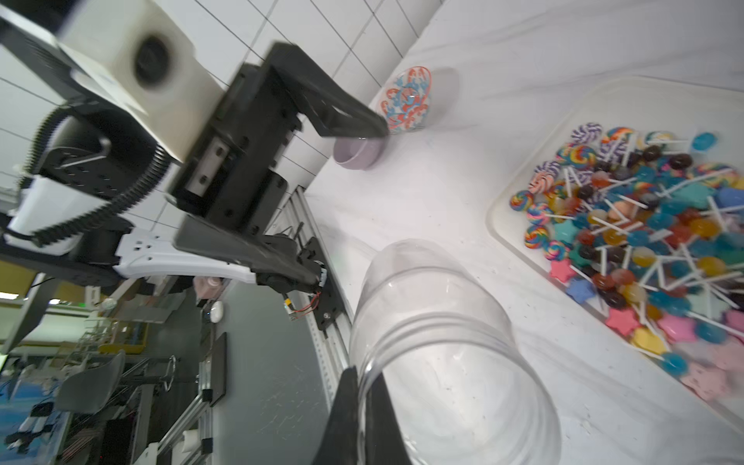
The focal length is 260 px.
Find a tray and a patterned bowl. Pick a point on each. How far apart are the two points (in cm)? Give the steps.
Tray: at (644, 104), depth: about 28.1 cm
Patterned bowl: at (404, 104), depth: about 52.9 cm
Gap across the image: about 24.7 cm
Depth gap = 52.9 - 28.1 = 24.8 cm
Distance = sqrt(gap across the image^2 + depth gap^2) = sqrt(24.7^2 + 24.8^2) = 35.0 cm
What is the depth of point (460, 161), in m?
0.42
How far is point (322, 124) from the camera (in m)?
0.19
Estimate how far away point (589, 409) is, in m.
0.24
